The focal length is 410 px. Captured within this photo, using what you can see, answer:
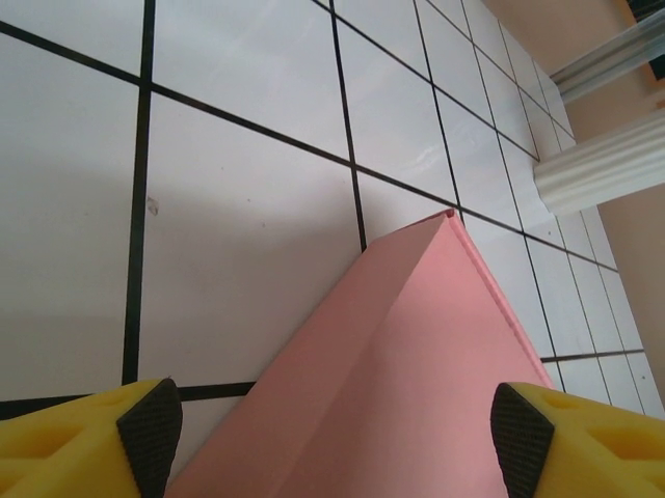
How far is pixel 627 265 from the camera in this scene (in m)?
0.557

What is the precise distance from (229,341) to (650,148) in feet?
1.226

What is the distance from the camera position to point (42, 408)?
3.69 inches

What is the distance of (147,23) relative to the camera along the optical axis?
145 mm

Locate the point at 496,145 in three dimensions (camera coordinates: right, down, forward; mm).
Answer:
(144, -92, 355)

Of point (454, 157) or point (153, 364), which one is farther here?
point (454, 157)

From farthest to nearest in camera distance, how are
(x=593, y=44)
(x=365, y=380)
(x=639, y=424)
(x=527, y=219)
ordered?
1. (x=593, y=44)
2. (x=527, y=219)
3. (x=365, y=380)
4. (x=639, y=424)

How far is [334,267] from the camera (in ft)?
0.565

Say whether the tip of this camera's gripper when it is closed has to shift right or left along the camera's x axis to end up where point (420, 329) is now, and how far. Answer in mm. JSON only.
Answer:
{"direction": "right", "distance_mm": 26}

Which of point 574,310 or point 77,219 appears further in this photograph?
point 574,310

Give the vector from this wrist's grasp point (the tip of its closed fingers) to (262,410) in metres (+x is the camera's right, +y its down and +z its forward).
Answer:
(-0.020, 0.009, 0.018)

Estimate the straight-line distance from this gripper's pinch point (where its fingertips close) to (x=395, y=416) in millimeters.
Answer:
21

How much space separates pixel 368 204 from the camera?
20.2 cm

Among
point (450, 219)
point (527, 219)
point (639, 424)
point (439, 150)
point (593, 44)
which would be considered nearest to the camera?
point (639, 424)

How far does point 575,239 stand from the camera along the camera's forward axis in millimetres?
436

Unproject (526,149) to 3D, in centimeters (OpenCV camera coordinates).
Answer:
(19.7, -10.2, 41.1)

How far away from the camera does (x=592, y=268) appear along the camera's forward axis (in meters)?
0.449

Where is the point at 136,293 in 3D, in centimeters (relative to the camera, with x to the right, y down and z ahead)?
(-5.5, 1.2, 11.5)

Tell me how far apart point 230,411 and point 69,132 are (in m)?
0.094

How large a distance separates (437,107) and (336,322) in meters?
0.217

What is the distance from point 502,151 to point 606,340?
219 mm

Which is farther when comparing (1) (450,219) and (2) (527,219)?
(2) (527,219)

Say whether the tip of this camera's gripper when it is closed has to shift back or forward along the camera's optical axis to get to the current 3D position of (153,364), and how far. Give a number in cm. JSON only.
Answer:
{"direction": "forward", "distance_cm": 1.9}

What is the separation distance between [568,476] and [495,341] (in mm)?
88

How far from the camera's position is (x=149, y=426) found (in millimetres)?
80

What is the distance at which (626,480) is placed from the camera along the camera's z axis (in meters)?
0.055

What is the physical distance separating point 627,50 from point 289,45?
24.93 inches
